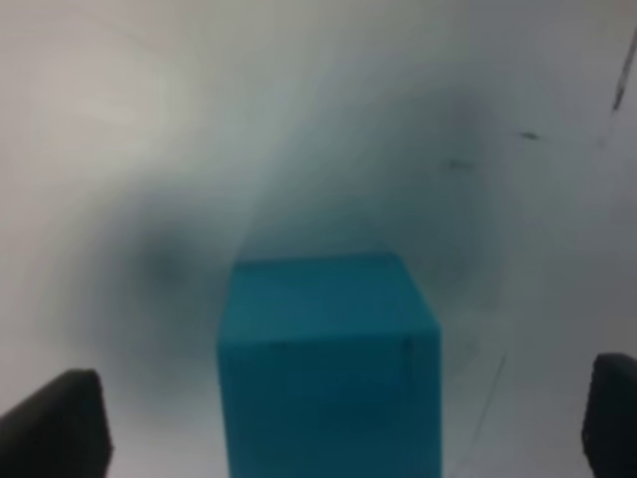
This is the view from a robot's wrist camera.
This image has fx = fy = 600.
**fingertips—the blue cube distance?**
1.8 cm from the fingertips.

